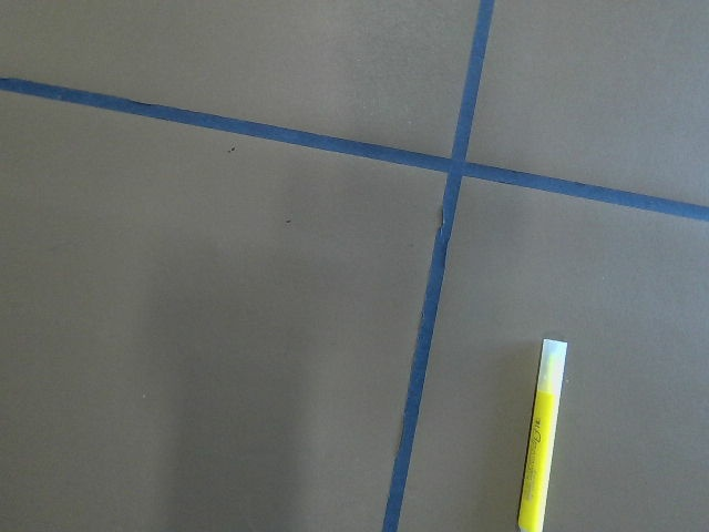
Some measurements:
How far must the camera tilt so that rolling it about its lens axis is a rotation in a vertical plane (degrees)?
87
